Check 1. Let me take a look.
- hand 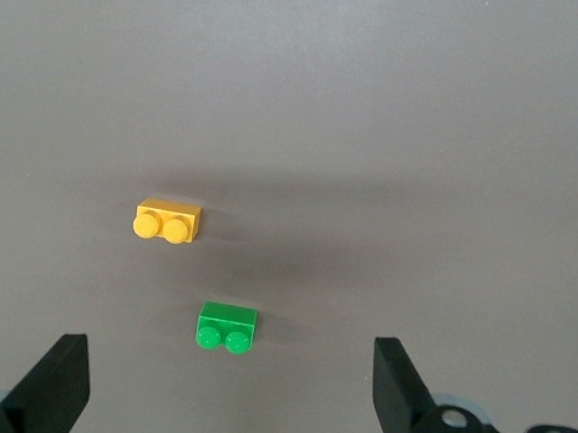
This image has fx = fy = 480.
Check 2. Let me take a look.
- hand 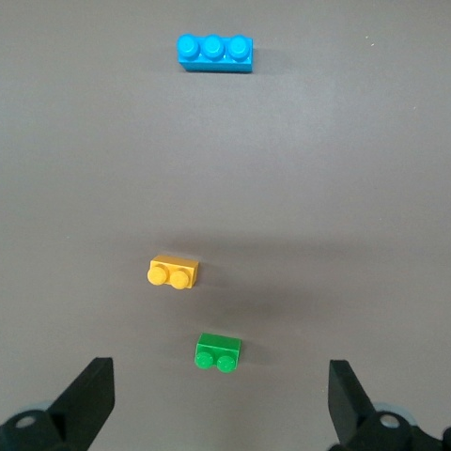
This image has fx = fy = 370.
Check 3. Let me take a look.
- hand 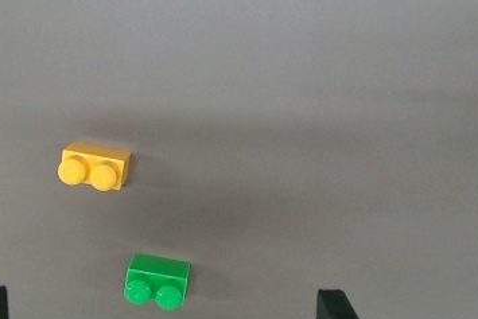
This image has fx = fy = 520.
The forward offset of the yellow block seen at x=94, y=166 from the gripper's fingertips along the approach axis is 34.6 cm.
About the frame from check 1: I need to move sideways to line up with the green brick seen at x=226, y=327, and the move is 3.2 cm to the left.
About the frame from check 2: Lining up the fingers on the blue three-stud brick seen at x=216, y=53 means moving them 2.7 cm to the left and 25.5 cm up.
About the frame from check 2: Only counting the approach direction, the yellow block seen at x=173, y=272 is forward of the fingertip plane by 34.0 cm.
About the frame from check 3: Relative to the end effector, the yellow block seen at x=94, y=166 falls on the left.
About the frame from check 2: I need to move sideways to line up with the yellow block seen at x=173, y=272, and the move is 9.2 cm to the left.
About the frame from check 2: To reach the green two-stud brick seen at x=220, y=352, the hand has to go left.
